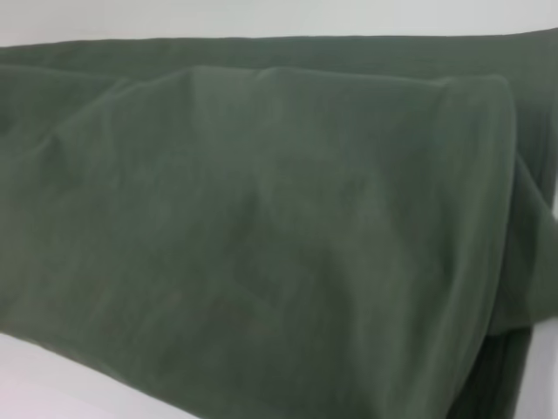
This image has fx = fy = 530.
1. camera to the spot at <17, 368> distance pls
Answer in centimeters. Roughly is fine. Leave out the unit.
27
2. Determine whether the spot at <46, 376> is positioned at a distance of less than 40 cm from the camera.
yes
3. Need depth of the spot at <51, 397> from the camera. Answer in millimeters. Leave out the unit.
259
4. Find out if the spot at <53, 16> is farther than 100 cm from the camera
no
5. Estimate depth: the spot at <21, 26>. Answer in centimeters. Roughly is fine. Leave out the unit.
50
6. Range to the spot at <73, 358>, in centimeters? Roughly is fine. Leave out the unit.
27
